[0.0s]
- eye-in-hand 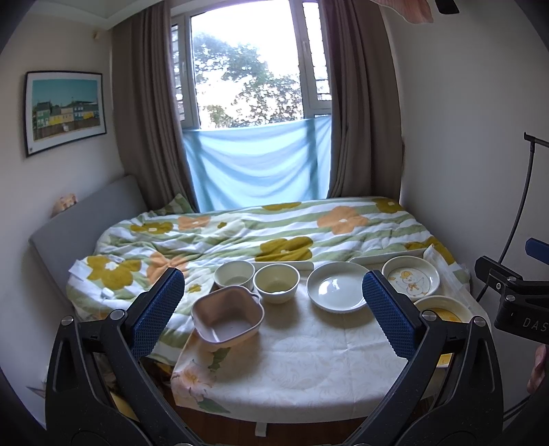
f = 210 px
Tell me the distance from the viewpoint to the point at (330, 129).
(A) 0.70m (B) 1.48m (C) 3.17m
B
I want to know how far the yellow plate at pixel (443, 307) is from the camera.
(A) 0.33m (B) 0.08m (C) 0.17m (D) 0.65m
A
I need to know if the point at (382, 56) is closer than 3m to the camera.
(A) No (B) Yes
B
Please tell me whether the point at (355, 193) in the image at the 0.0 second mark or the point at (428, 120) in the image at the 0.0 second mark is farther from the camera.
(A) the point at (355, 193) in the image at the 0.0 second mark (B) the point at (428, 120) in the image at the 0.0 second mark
A
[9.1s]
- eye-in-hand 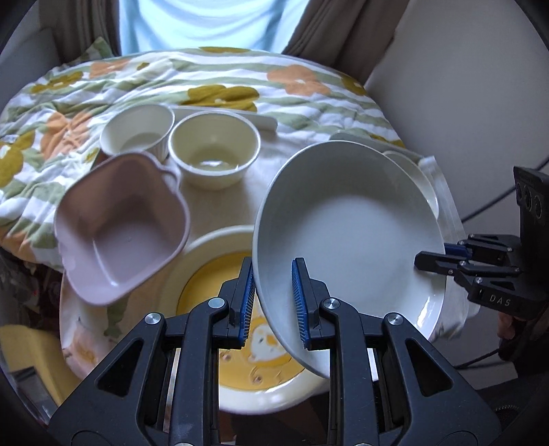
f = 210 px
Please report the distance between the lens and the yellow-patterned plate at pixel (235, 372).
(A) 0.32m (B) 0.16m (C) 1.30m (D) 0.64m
B
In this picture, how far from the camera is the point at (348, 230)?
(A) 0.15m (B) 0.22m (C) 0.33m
A
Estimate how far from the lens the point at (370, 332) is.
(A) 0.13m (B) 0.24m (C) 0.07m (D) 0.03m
C
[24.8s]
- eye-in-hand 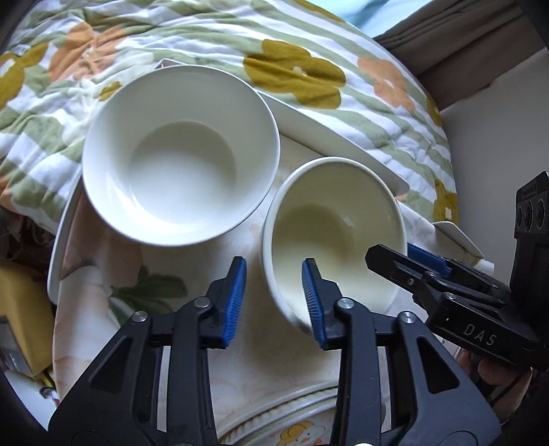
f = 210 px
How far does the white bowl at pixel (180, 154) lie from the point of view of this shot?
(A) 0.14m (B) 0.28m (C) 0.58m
A
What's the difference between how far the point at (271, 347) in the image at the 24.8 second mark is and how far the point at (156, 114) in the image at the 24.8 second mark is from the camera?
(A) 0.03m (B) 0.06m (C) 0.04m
A
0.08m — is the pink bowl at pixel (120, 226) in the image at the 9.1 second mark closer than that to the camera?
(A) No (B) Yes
A
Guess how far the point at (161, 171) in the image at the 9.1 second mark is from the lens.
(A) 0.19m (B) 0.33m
A
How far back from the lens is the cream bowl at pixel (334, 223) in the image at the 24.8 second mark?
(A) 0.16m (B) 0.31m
A
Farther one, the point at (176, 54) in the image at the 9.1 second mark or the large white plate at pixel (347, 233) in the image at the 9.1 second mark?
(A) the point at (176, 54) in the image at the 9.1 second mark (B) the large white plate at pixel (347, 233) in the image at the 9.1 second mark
A
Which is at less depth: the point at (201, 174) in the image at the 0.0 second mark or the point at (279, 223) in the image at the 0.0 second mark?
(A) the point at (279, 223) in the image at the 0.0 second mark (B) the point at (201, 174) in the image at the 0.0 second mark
A
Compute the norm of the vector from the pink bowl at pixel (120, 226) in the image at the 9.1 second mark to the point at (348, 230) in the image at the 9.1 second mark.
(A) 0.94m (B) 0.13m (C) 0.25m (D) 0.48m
C
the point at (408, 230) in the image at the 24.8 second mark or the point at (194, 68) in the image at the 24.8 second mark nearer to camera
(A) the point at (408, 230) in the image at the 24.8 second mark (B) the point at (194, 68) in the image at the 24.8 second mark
B
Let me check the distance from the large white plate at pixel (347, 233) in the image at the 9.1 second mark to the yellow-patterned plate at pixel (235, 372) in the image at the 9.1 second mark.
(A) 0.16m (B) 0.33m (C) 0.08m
A
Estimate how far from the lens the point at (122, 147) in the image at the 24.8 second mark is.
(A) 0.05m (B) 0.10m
B
